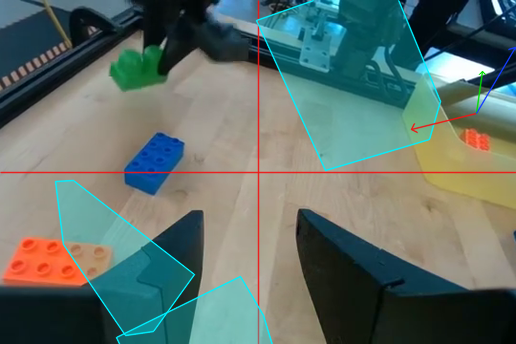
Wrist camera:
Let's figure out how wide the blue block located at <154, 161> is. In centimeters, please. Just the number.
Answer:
3.6
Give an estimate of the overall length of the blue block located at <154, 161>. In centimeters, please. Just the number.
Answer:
6.4
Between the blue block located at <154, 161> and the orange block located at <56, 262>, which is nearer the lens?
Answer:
orange block
